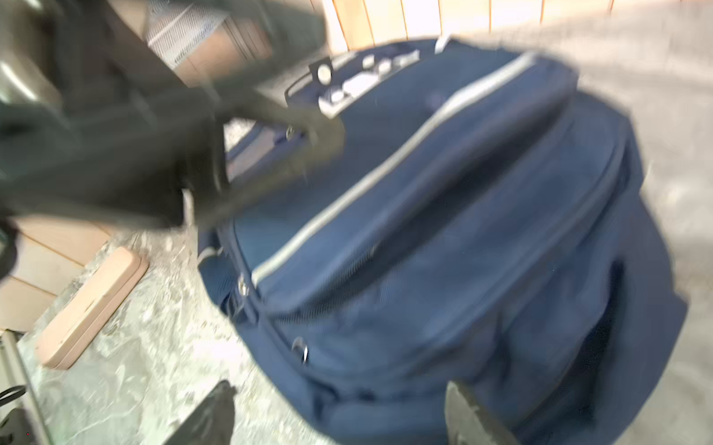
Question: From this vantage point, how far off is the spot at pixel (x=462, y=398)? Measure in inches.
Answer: 3.3 in

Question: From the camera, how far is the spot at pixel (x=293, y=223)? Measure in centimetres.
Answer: 19.6 cm

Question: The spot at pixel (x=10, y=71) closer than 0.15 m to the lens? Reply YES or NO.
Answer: YES

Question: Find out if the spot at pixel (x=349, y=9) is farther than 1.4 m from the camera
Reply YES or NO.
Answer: NO

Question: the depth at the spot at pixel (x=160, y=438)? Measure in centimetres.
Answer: 28.1 cm

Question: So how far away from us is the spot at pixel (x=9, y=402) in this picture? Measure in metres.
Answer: 0.388 m

